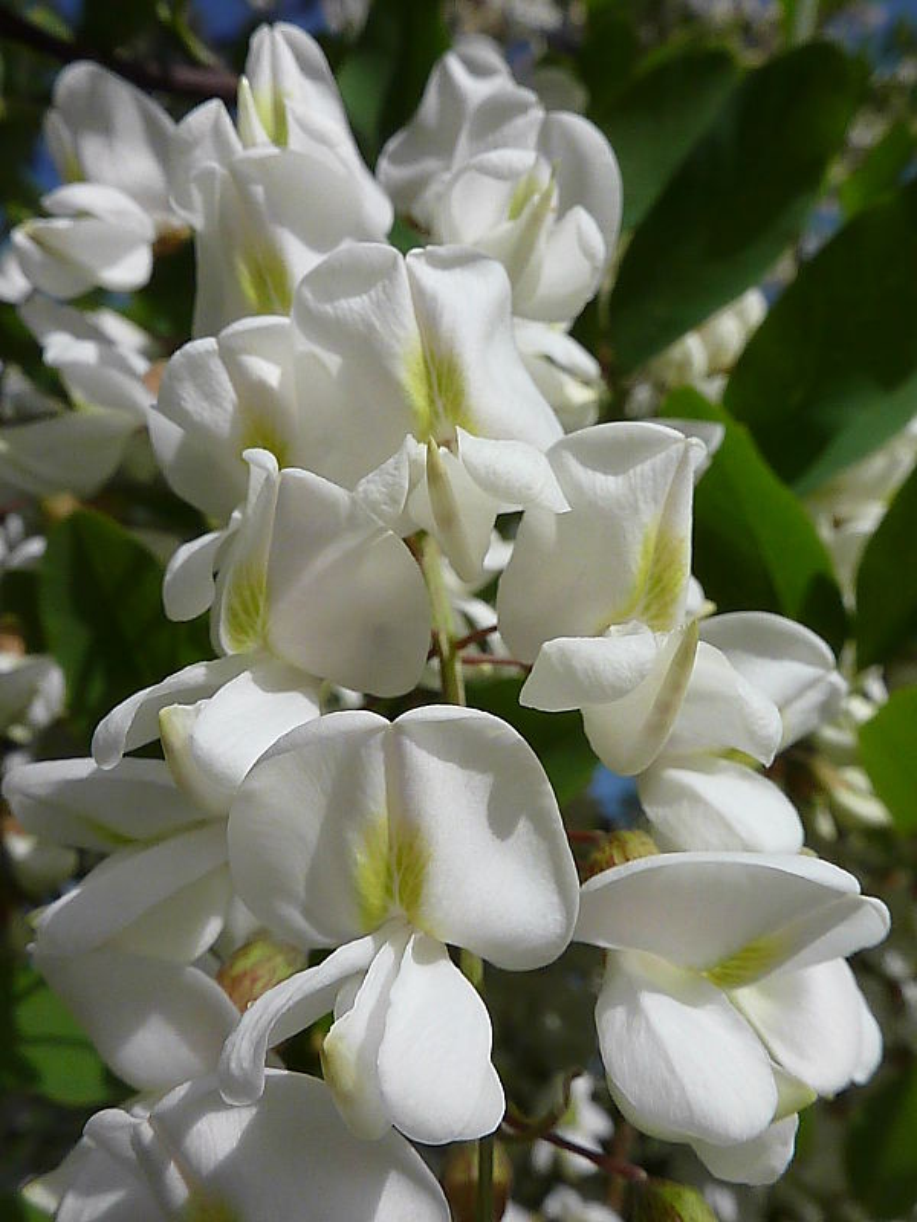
the white petal at x=731, y=911 actual length (meters) ... 0.016
the green leaf at x=732, y=199 ↔ the white petal at x=731, y=911 distance (meters) ... 0.075
nearer of the white petal at x=731, y=911 and the green leaf at x=732, y=199 ... white petal
